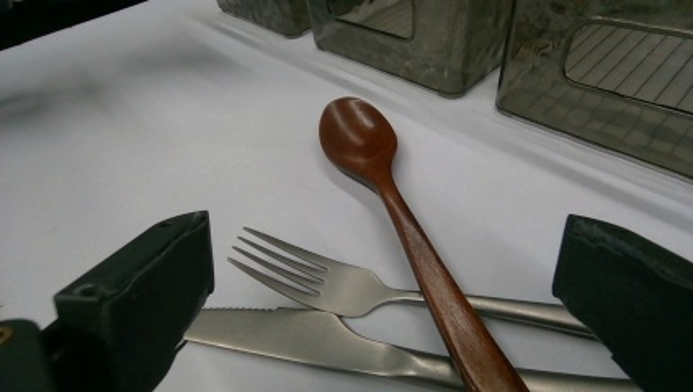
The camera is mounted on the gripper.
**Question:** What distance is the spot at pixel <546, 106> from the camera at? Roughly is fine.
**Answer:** 19 cm

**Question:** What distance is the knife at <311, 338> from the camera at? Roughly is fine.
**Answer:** 13 cm

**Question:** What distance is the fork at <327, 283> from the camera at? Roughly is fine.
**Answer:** 15 cm

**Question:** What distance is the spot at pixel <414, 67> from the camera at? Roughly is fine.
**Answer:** 24 cm

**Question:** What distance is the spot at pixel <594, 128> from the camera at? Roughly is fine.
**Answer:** 18 cm

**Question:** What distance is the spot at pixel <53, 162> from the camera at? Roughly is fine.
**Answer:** 25 cm

